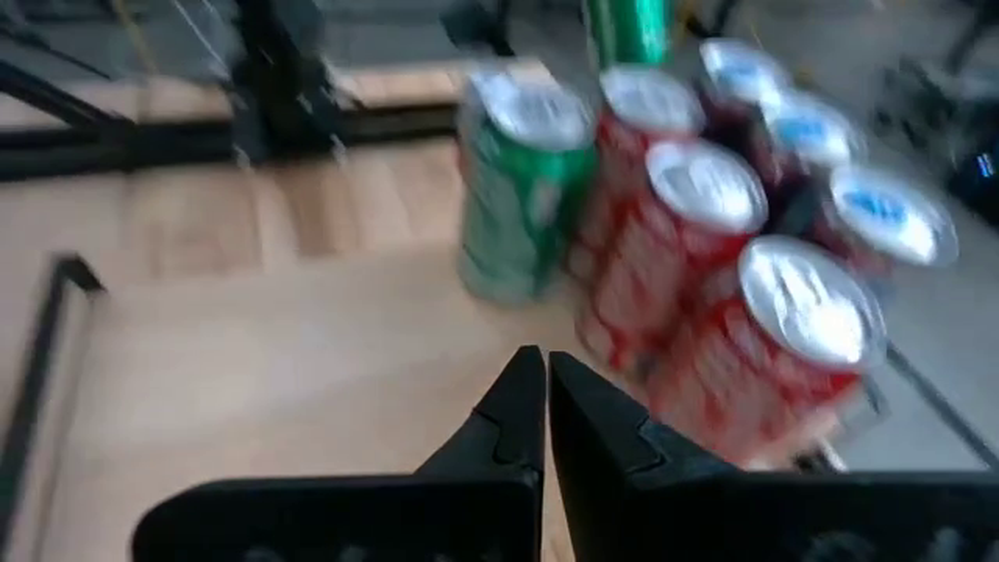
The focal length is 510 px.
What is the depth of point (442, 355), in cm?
29.4
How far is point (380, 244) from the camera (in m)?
0.537
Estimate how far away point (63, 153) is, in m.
0.538
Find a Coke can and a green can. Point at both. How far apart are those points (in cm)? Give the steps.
Coke can: at (650, 114), depth: about 25.9 cm
Green can: at (533, 155), depth: about 23.5 cm
Gap in the image plane: about 6.7 cm
Depth gap = 25.9 - 23.5 = 2.4 cm
Distance = sqrt(gap in the image plane^2 + depth gap^2) = sqrt(6.7^2 + 2.4^2) = 7.1 cm
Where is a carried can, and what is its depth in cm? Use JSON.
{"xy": [865, 216], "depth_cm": 21.1}
